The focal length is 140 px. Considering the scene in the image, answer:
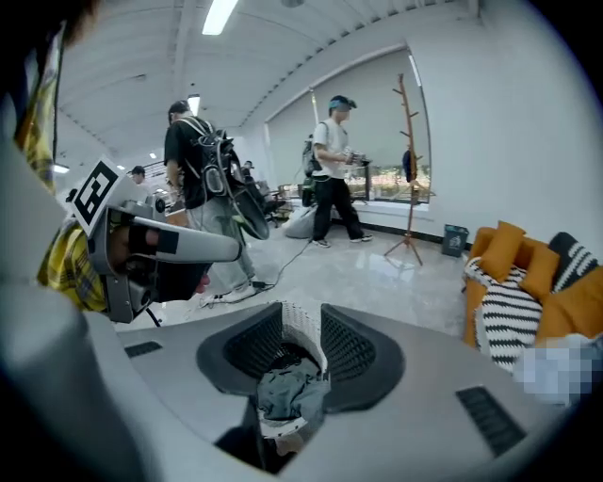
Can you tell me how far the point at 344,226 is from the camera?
2276mm

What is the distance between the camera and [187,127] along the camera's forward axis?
586 mm

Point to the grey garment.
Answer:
(290, 390)

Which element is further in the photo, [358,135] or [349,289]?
[358,135]

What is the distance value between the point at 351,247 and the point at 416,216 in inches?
35.77

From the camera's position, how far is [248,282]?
1.118m

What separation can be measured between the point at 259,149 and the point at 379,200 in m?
3.303

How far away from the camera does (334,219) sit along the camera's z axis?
240.1 cm

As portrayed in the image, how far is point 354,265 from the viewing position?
1.310 metres

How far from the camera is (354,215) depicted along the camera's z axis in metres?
1.671

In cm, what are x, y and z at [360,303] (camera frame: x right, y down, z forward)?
(40.9, 48.2, 90.3)

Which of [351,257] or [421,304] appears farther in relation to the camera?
[351,257]

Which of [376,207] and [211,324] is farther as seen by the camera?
[376,207]

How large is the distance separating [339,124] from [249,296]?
190.8 cm

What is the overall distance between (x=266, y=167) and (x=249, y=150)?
3.042 ft

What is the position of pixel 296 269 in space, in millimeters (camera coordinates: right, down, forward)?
(-57, 350, 1408)

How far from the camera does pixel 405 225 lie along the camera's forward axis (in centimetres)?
160.6

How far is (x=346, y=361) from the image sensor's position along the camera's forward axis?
0.070 meters
